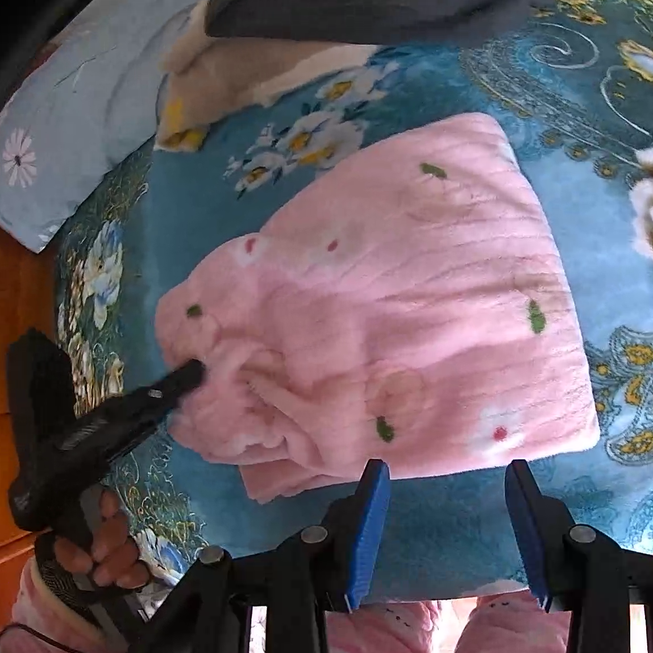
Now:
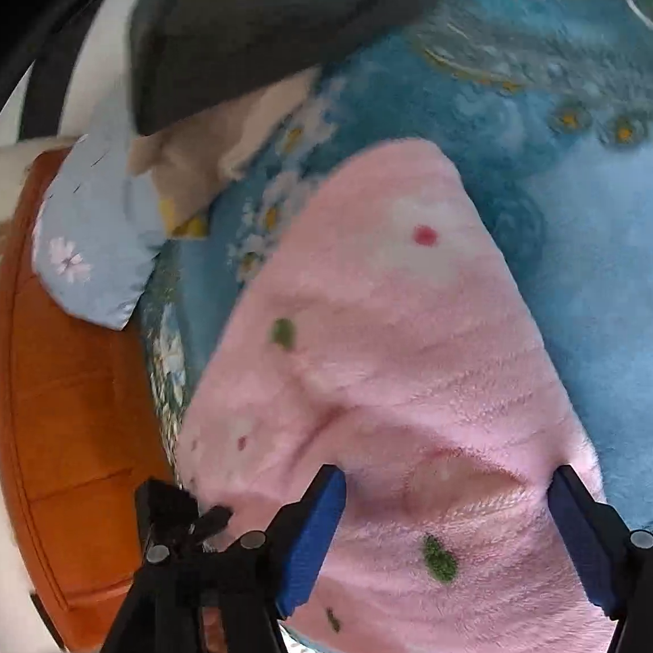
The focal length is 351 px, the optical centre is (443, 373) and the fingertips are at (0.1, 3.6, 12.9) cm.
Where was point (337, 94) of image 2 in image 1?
[390, 72]
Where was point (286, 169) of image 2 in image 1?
[326, 110]
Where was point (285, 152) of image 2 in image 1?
[329, 97]
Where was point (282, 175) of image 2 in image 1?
[320, 113]
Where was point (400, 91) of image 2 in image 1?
[446, 89]
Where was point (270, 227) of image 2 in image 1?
[295, 149]
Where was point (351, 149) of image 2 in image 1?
[404, 112]
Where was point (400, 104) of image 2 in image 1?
[446, 97]
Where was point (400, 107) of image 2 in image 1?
[446, 98]
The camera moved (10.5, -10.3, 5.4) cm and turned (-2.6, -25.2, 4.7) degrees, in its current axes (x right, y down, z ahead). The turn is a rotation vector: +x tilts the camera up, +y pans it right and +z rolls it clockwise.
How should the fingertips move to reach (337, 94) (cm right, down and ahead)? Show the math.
Match in image 1: (390, 72)
Lens distortion: significant, but it mostly cancels in the depth
With the camera's turn undone = (390, 72) rotated by (2.6, 25.2, -4.7) degrees = (521, 37)
Parallax in x = 521 - 337 = 184 px
Pixels from centre = 521 - 443 = 78 px
Depth = (focal length * move right - pixels from centre * move ahead) / parallax = (351 * 10.5 - 78 * 5.4) / 184 = (3685.5 - 421.2) / 184 = 3264.3 / 184 = 17.7 cm
Right of the camera ≈ -7.5 cm
Down from the camera ≈ -19.4 cm
Offset = (right, down, depth) - fingertips = (-7.5, -19.4, 17.7) - (0.1, 3.6, 12.9) = (-7.6, -23.0, 4.8) cm
Between the fingers? no
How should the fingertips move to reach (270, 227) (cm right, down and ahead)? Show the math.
Match in image 1: (295, 149)
Lens distortion: too large to triangulate
Depth by eye ≈ 23.8 cm
Right of the camera ≈ -13.9 cm
Down from the camera ≈ -11.7 cm
Offset = (right, down, depth) - fingertips = (-13.9, -11.7, 23.8) - (0.1, 3.6, 12.9) = (-14.0, -15.3, 10.9) cm
Between the fingers? no
